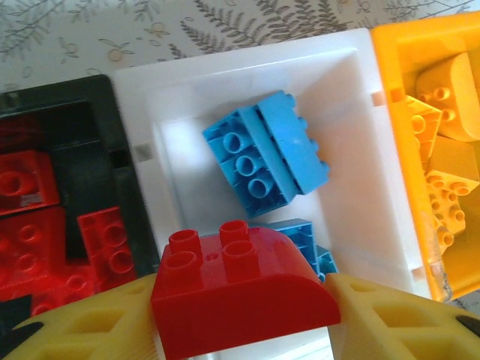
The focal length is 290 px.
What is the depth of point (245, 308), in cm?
7.3
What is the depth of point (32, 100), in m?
0.112
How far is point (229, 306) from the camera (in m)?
0.072
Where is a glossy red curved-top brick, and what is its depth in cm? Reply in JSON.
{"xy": [240, 289], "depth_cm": 7.2}
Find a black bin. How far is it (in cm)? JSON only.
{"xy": [124, 180], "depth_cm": 11.8}
